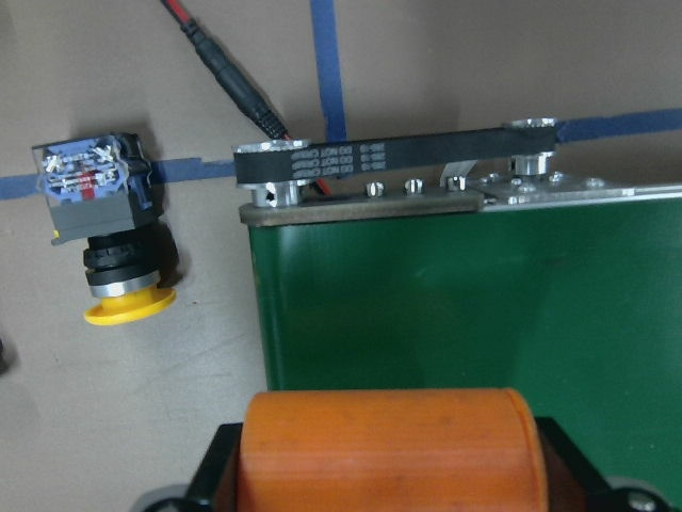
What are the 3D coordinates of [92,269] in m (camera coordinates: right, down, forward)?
(-0.108, 0.005, 0.213)

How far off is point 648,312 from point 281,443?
0.143 meters

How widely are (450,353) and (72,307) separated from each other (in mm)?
183

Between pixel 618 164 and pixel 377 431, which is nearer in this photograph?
pixel 377 431

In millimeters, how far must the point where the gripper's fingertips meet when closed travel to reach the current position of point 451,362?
41

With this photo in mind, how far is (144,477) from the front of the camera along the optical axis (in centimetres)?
27.1

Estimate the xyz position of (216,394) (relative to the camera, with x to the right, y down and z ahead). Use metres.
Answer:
(-0.067, 0.072, 0.260)

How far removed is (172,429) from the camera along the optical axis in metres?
0.264

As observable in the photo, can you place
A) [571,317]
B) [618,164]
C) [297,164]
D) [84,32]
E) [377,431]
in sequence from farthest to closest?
1. [618,164]
2. [84,32]
3. [571,317]
4. [297,164]
5. [377,431]

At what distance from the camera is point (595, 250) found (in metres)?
0.175

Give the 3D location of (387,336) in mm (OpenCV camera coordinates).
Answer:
(16, 28, 179)

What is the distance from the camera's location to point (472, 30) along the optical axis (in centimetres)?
21.9

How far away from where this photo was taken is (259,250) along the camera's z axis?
6.62 inches

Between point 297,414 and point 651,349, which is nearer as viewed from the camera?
point 297,414

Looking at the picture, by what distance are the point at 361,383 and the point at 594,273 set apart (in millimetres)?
93

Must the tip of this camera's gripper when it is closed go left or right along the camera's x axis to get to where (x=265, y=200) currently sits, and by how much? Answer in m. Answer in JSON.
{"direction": "left", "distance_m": 0.038}

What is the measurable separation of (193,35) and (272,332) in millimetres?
131

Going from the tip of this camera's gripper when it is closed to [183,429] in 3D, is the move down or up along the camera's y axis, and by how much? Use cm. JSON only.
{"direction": "down", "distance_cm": 3.4}

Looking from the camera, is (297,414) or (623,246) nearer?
(297,414)

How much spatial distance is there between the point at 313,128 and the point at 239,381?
0.134 meters

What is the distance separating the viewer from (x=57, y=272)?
23.8cm

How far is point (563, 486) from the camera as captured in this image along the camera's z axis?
12.2 centimetres

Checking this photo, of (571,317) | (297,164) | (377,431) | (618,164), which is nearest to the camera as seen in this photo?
(377,431)

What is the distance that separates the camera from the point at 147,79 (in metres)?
0.216

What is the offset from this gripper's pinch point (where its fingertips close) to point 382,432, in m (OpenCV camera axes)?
(-0.002, -0.008, -0.021)

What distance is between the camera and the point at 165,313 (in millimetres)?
247

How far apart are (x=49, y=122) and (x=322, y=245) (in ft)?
0.478
